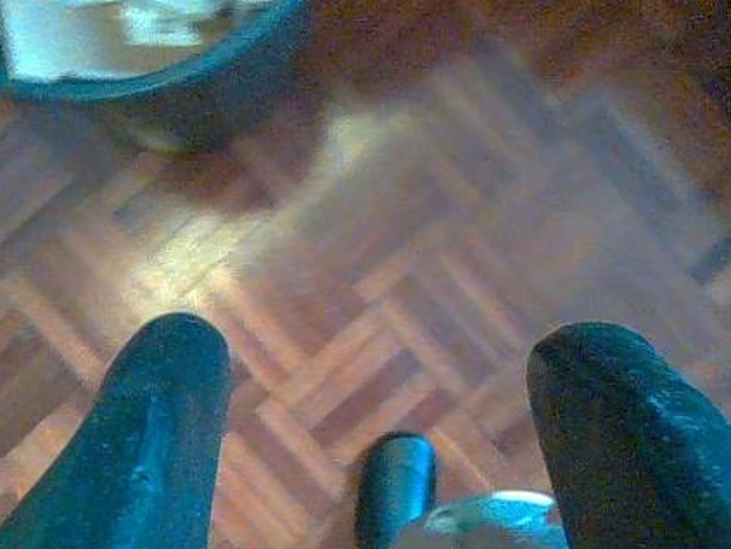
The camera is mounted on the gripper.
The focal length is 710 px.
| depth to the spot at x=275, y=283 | 66 centimeters |
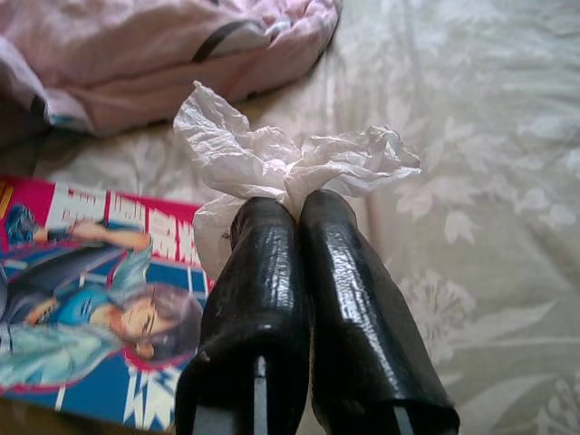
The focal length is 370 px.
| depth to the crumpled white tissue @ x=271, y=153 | 12 centimeters |
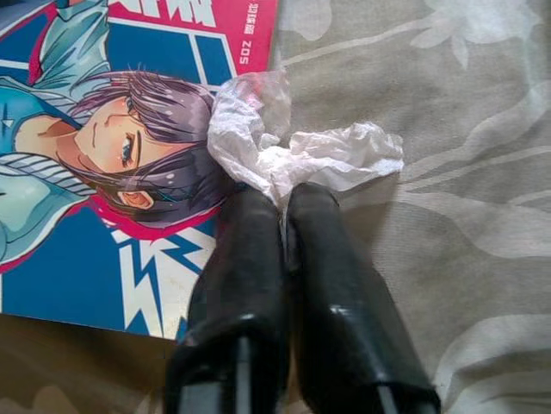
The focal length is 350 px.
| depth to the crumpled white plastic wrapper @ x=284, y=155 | 11 centimeters |
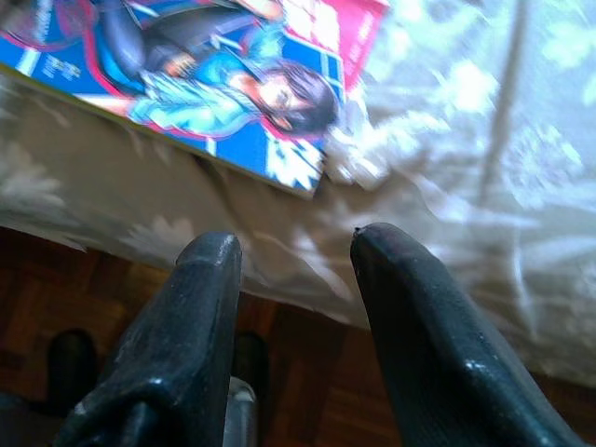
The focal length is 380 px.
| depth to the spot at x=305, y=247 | 27 centimeters |
